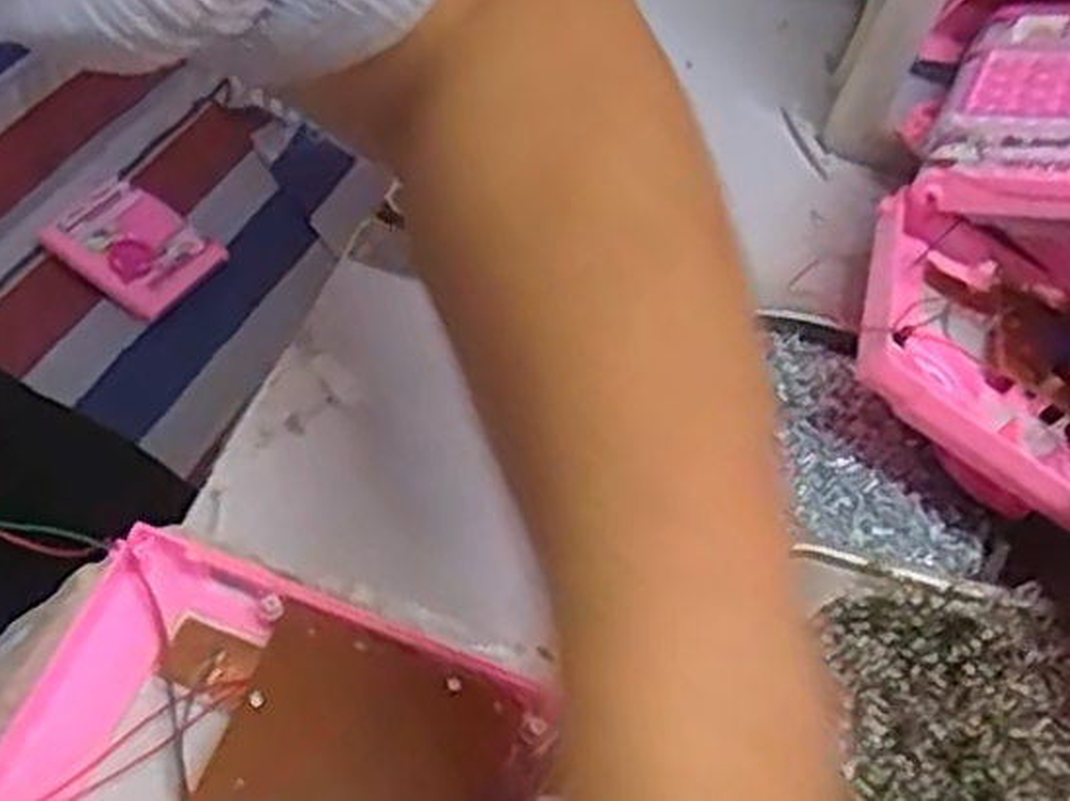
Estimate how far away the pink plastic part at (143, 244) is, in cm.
135.2
